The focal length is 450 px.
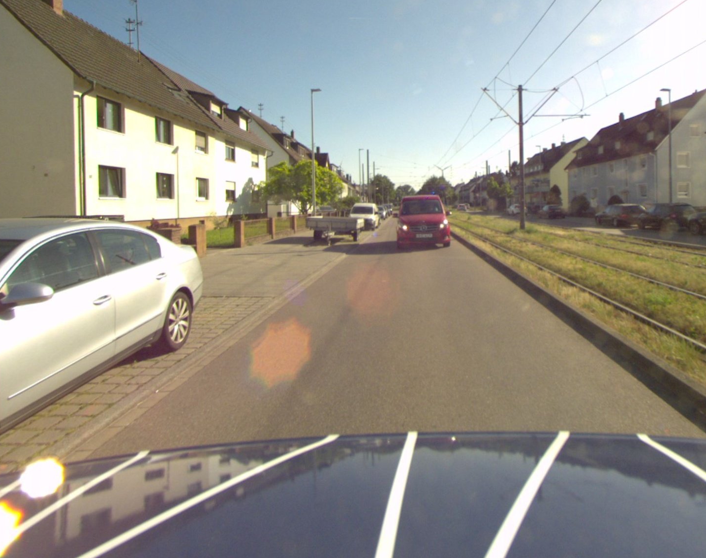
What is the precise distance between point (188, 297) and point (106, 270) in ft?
3.81

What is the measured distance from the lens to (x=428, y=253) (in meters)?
14.6

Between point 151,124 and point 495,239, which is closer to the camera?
point 495,239

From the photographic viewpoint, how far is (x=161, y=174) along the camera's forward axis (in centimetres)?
2270

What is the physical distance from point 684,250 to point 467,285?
8857 mm

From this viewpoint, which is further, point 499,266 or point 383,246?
point 383,246

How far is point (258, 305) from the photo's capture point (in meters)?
8.14

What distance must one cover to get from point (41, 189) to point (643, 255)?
66.2 ft

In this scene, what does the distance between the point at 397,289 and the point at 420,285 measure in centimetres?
58

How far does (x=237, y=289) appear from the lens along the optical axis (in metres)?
9.61

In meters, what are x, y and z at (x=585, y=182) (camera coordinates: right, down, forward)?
(30.21, -12.26, 53.13)

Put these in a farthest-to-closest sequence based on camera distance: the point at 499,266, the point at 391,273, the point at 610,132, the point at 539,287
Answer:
the point at 610,132
the point at 391,273
the point at 499,266
the point at 539,287

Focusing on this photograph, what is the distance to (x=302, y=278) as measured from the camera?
10.7 meters

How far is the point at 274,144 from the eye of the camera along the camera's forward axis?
45274mm

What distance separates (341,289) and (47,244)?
19.2ft

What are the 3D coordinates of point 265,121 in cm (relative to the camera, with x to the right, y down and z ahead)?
(-951, -1771, 4970)

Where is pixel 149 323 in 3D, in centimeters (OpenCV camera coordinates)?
(-192, 39, 479)

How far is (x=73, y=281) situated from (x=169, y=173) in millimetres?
20240

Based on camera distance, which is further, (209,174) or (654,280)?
(209,174)

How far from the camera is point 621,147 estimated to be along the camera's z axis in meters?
44.0

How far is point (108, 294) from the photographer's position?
420 centimetres

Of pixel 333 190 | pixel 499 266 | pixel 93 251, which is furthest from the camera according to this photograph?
pixel 333 190

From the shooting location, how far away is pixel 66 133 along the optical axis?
16.9m
